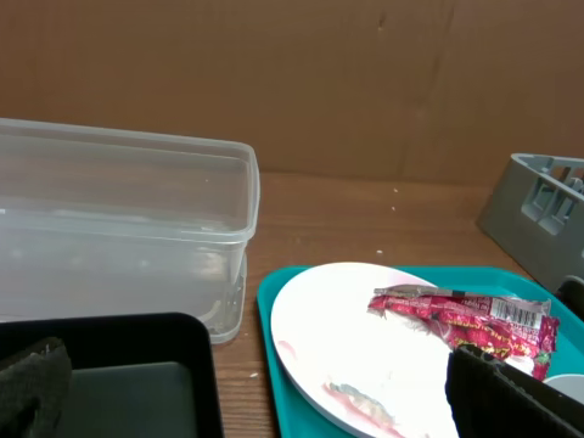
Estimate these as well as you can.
Prompt: Project the fingertip-to-round white plate at x=341, y=346 vector onto the approach axis: how long is it in centimetres?
Response: 16.8

Prompt: Exercise: find the lateral displacement from the fingertips to the round white plate at x=341, y=346. [centimetres]
Response: right 6.5

